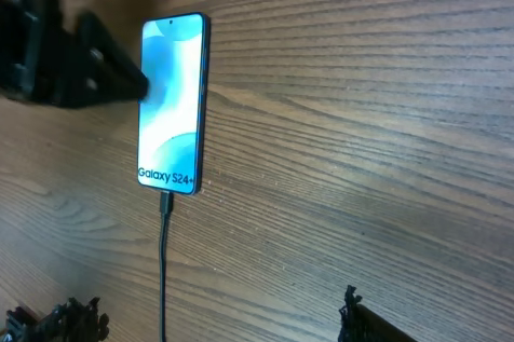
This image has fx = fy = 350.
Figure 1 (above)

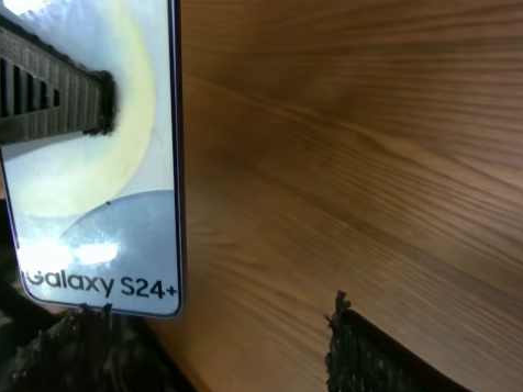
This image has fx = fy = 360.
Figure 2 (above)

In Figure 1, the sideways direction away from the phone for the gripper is right.
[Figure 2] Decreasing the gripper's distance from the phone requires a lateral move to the left.
